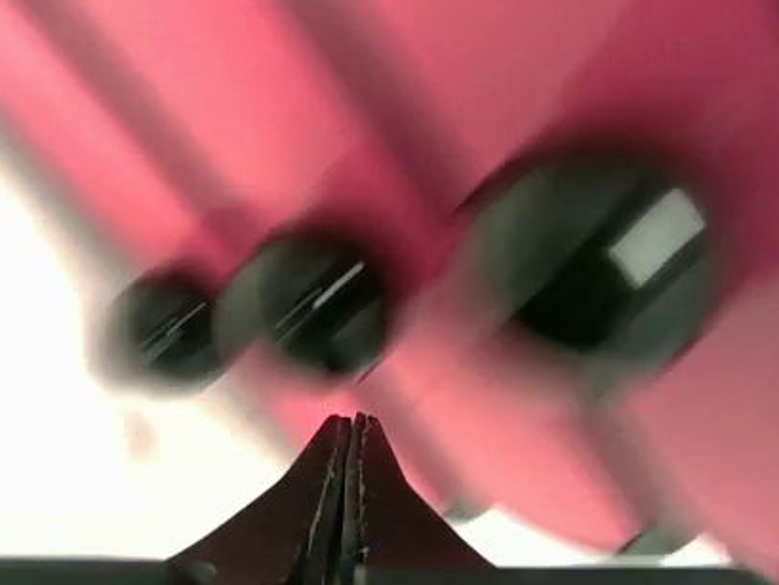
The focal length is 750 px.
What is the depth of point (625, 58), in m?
0.079
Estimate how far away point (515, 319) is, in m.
0.085
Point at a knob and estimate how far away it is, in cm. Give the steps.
Position in the image: (587, 241)
Opposite edges: (536, 338), (657, 167)
Size in pixels = √((657 − 536)² + (338 − 167)²) = 209 px
Real size ≈ 2.3 cm
Depth = focal length × real size / size in pixels = 750 × 2.3 / 209 = 8.3 cm
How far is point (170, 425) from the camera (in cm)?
21.1
